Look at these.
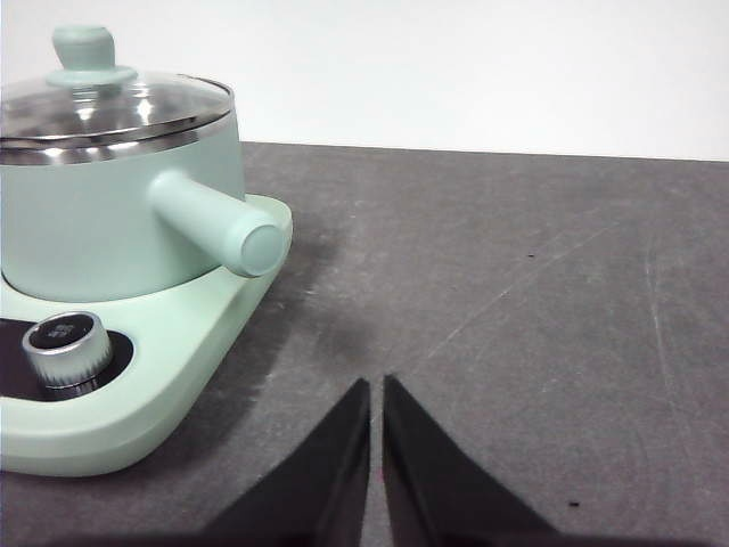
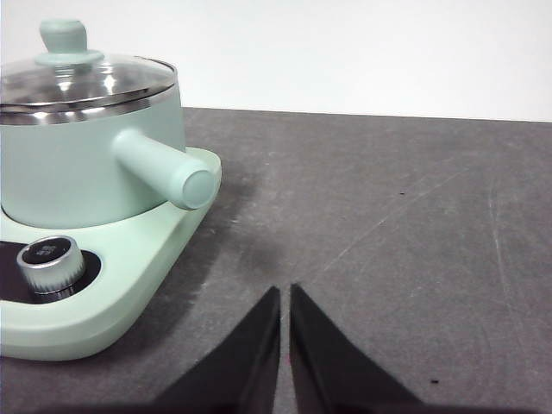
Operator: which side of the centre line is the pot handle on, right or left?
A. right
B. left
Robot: B
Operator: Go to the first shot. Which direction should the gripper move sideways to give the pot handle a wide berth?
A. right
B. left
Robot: A
